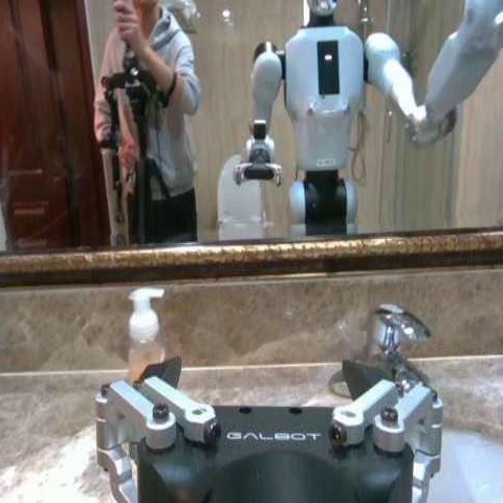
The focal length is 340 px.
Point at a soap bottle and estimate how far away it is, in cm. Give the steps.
Position in the image: (147, 345)
Endpoints: (129, 336), (159, 336)
Size in the image = 159 − 129 = 30 px
Actual size ≈ 3.2 cm
Distance = focal length × actual size ÷ size in the image = 340 × 3.2 ÷ 30 = 36.3 cm
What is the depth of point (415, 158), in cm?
191.4
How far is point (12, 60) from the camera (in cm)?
129.6
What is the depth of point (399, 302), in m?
0.431
